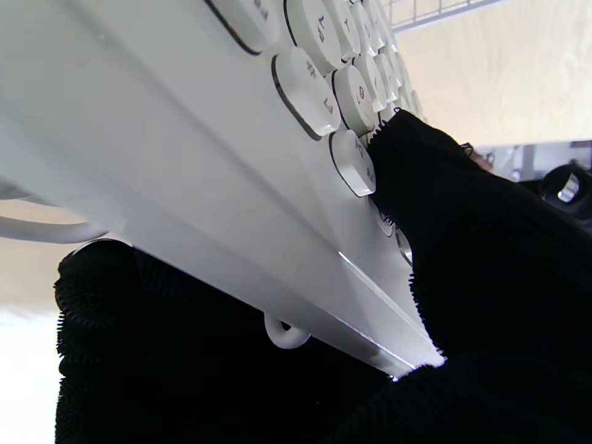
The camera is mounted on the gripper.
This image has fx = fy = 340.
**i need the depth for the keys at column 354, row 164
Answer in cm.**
9.2 centimeters

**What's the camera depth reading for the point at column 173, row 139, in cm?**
5.5 centimeters

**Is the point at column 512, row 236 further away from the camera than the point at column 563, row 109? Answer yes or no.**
no

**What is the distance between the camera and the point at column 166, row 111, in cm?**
5.5 centimeters

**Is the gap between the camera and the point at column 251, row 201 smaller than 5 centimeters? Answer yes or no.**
no

